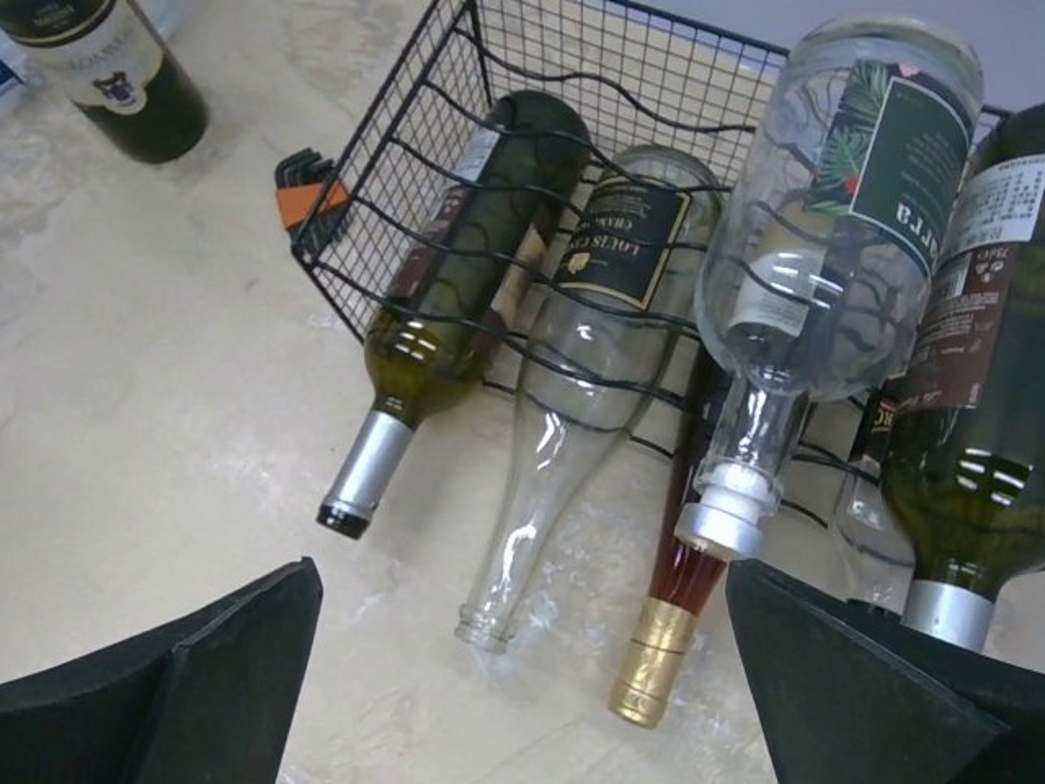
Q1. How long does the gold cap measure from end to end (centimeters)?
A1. approx. 6.2 cm

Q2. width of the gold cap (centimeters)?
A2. approx. 2.6 cm

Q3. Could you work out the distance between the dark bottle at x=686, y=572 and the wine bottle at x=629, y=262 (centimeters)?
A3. approx. 16.9 cm

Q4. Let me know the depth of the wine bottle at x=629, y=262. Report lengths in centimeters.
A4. approx. 38.8 cm

